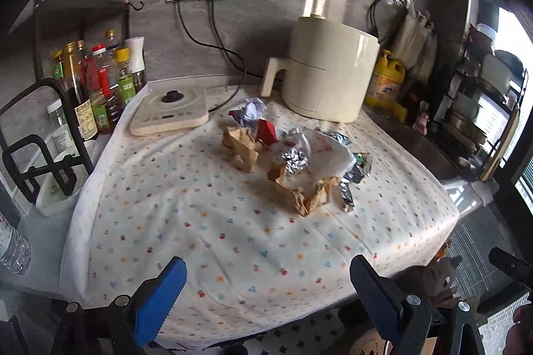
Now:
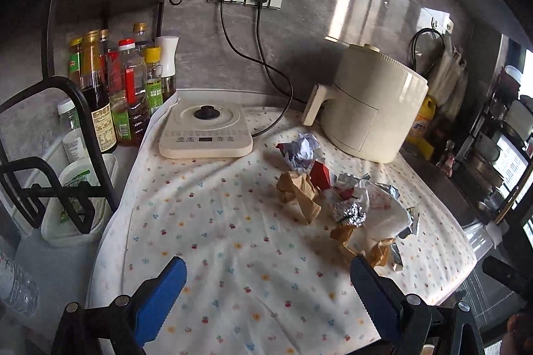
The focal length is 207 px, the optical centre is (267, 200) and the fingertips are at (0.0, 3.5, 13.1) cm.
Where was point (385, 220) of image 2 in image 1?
[330, 162]
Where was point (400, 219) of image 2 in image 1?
[343, 158]
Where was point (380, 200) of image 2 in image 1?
[320, 143]
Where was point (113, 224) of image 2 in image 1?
[89, 184]
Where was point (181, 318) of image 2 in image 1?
[132, 251]
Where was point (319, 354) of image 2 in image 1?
[252, 287]
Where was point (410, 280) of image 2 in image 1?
[366, 222]
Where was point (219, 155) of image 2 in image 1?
[178, 127]
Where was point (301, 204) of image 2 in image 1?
[241, 153]
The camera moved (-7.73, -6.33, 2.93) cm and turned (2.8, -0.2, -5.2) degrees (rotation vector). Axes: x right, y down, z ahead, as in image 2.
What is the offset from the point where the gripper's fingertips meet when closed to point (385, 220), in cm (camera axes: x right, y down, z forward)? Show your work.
Match in image 1: (330, 162)
Lens distortion: too large to triangulate
Depth ≈ 26.6 cm
Right of the camera ≈ 17.4 cm
Down from the camera ≈ 2.9 cm
From the fingertips = (right, down, depth) − fingertips = (17.4, 2.9, 26.6) − (0.0, 3.5, 13.1) = (17.4, -0.6, 13.5) cm
Between the fingers? no
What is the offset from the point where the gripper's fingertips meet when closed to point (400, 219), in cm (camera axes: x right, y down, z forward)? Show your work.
Match in image 1: (343, 158)
Lens distortion: too large to triangulate
Depth ≈ 24.7 cm
Right of the camera ≈ 18.9 cm
Down from the camera ≈ 2.6 cm
From the fingertips = (right, down, depth) − fingertips = (18.9, 2.6, 24.7) − (0.0, 3.5, 13.1) = (18.9, -0.9, 11.6) cm
Between the fingers? no
